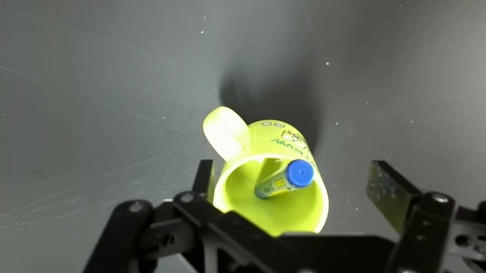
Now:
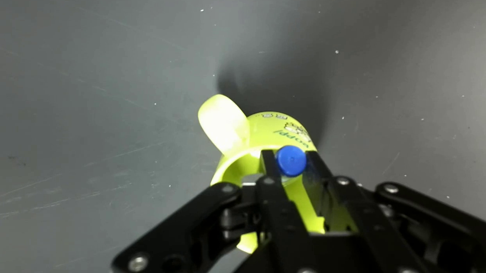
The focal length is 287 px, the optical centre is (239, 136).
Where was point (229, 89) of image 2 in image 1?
[230, 101]
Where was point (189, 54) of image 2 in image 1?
[193, 71]
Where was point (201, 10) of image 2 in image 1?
[202, 31]
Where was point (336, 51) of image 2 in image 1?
[327, 63]
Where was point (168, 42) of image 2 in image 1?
[173, 61]
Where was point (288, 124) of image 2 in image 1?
[285, 132]
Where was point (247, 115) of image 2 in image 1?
[248, 124]
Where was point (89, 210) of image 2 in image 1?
[106, 216]
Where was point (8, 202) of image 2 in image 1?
[33, 212]
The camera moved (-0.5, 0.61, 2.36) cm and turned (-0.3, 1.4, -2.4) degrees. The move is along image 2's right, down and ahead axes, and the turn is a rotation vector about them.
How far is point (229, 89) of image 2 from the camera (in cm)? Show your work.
Same point in image 1: (230, 101)
Lens distortion: small
Corrected for the turn = (230, 101) rotated by (0.3, -1.4, 2.4) degrees = (224, 99)
Shift in y = 99 − 89 = 10 px
Pixels from centre = 99 − 136 = -37 px
Depth = (focal length × move down − pixels from centre × move ahead) ÷ shift = (287 × 0.61 − (-37) × 2.36) ÷ 10 = (175.07 − (-87.32)) ÷ 10 = 262.39 ÷ 10 = 26.2 cm
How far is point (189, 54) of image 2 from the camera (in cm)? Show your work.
Same point in image 1: (193, 71)
Lens distortion: small
Corrected for the turn = (193, 71) rotated by (0.3, -1.4, 2.4) degrees = (189, 67)
Shift in y = 67 − 54 = 13 px
Pixels from centre = 67 − 136 = -69 px
Depth = (focal length × move down − pixels from centre × move ahead) ÷ shift = (287 × 0.61 − (-69) × 2.36) ÷ 13 = (175.07 − (-162.84)) ÷ 13 = 337.91 ÷ 13 = 26.0 cm
